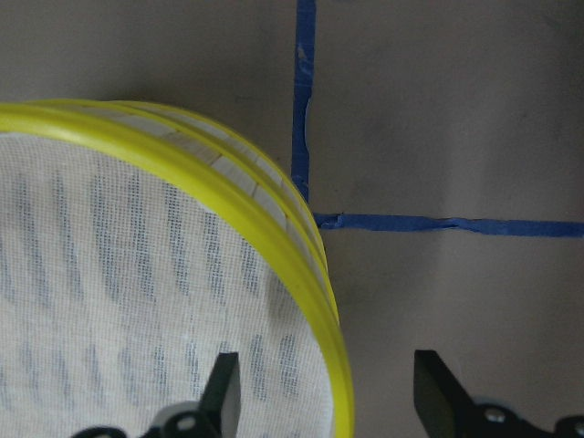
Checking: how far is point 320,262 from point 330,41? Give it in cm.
12.2

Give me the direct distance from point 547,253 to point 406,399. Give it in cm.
13.2

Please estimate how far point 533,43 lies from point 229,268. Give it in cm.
19.9

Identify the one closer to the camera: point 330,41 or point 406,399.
point 330,41

